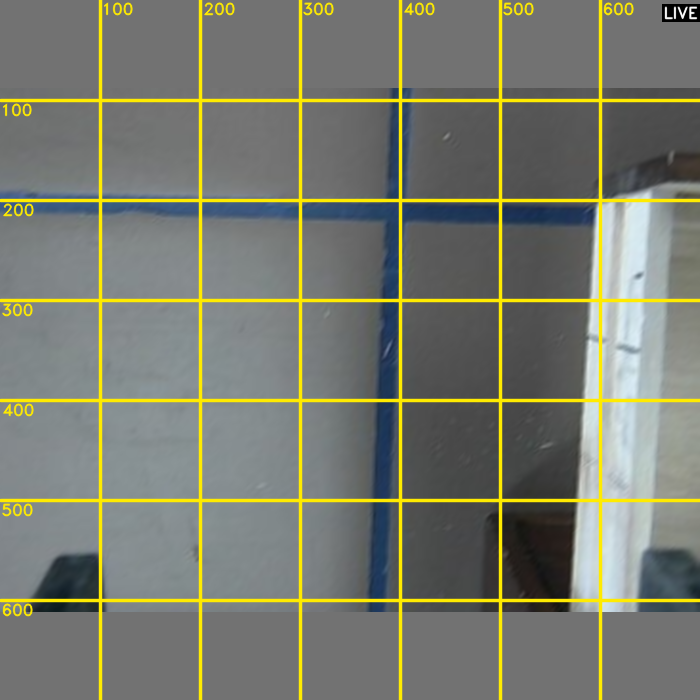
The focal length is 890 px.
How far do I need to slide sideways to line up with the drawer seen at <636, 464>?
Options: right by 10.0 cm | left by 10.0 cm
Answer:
right by 10.0 cm
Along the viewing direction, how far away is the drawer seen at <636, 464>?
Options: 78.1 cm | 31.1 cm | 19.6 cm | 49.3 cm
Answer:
31.1 cm
